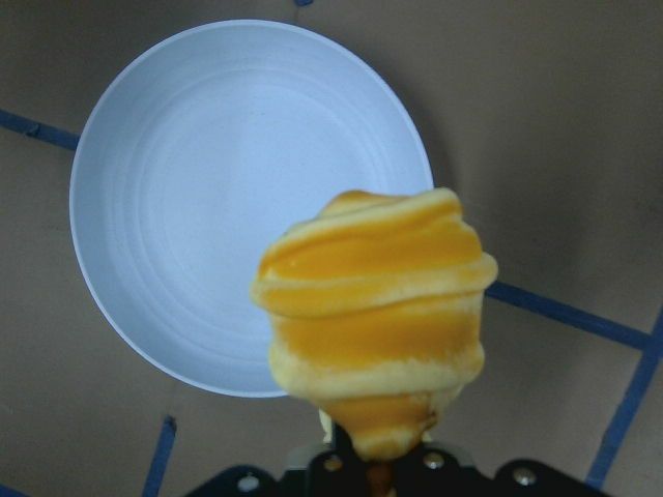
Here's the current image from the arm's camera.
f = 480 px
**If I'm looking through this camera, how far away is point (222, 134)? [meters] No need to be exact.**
approx. 0.28 meters

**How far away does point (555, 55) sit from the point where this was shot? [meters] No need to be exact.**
approx. 0.26 meters

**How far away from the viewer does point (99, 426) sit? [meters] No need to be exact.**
approx. 0.31 meters

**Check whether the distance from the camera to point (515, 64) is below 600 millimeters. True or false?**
true

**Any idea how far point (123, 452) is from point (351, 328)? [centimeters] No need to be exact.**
approx. 26 centimeters

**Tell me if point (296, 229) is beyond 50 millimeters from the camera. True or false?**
true

